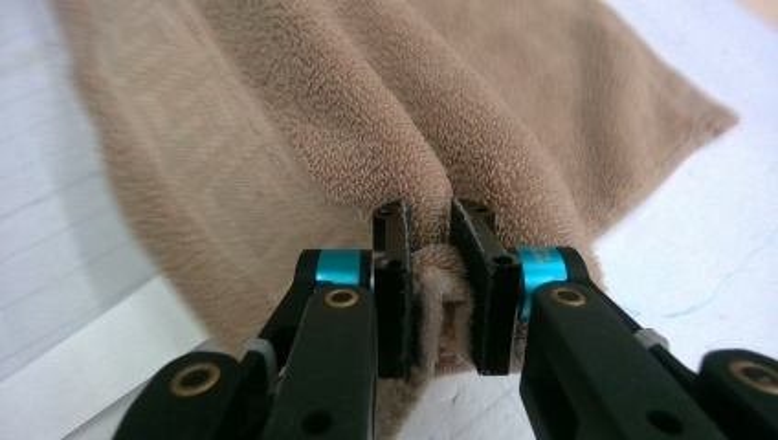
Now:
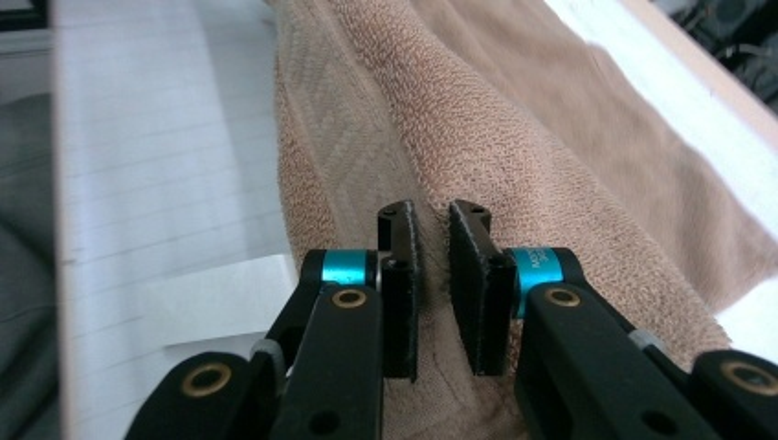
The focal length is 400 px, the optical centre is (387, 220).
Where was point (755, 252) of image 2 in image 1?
[679, 117]
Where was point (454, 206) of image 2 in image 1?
moved
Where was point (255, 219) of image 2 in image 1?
out of view
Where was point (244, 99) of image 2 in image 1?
out of view
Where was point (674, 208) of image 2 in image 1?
[570, 82]
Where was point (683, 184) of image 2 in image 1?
[581, 47]
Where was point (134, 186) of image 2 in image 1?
out of view
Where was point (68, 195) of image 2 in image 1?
out of view
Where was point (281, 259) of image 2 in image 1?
[6, 281]
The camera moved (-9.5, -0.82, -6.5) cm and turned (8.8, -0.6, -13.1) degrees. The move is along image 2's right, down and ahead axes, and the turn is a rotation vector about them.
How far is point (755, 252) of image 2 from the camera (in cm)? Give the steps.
Match in image 1: (679, 117)
Lens distortion: small
Corrected for the turn = (679, 117) rotated by (-8.8, 0.6, 13.1) degrees = (690, 248)
Parallax in x = 690 - 755 = -65 px
Pixels from centre = 690 - 387 = 303 px
Depth = (focal length * move right - pixels from centre * move ahead) / parallax = (400 * (-9.5) - 303 * (-6.5)) / (-65) = (-3800 - (-1969.5)) / (-65) = -1830.5 / (-65) = 28.2 cm
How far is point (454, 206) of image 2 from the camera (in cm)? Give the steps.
Match in image 1: it moved, so can't triangulate
Depth ≈ 11.3 cm
